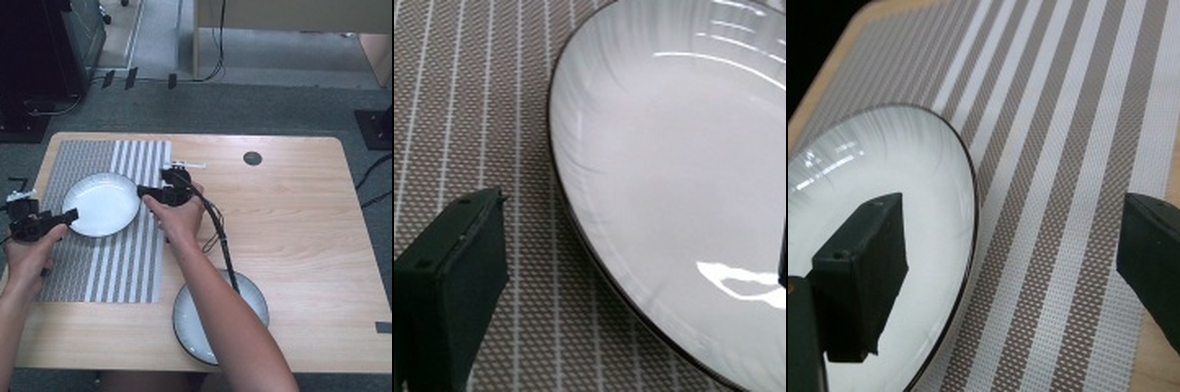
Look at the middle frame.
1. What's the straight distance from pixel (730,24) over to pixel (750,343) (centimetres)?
14.4 cm.
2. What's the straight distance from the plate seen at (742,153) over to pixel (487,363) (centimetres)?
13.6 cm.
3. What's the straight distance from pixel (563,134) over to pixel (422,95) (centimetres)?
6.0 cm.
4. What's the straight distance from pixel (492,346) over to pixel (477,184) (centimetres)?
5.4 cm.
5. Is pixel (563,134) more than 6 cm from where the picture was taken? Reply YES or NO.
YES.
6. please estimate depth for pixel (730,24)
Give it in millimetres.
198 mm.
